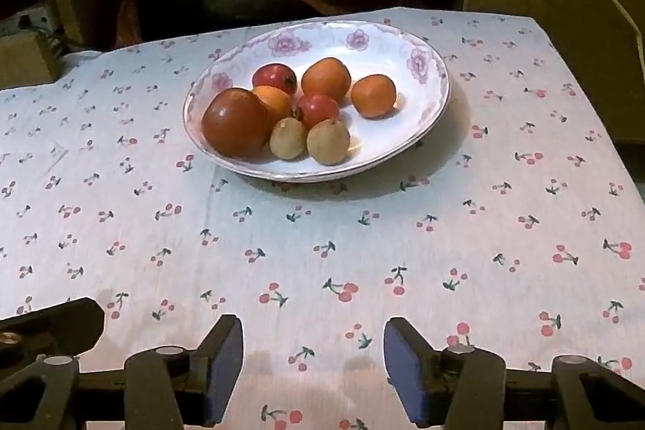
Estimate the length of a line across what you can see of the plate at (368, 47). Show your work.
Real span ≈ 18.1 cm
Edge pixels: (185, 127), (447, 75)
Span in pixels = sqrt((447 - 185)^2 + (127 - 75)^2) = 267 px
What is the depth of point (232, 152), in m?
0.315
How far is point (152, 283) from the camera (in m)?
0.285
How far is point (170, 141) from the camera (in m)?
0.376
